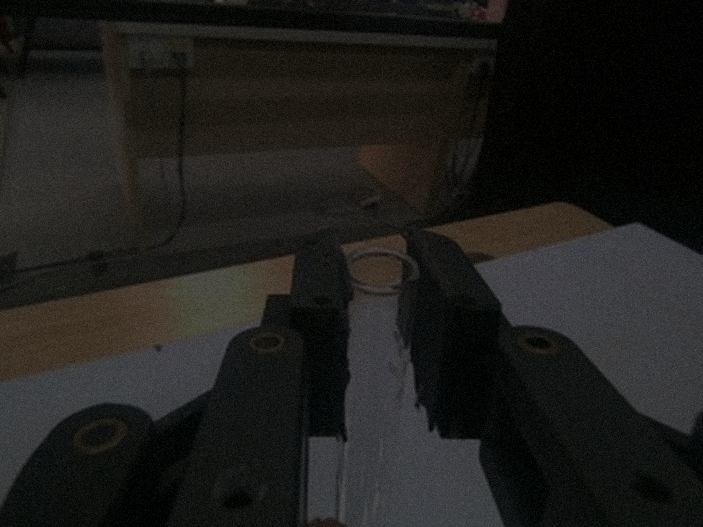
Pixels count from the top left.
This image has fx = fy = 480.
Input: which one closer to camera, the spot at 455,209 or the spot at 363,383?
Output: spot at 363,383
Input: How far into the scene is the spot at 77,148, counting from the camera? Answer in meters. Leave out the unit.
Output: 2.23
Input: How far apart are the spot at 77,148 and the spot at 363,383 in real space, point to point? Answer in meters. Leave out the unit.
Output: 2.58
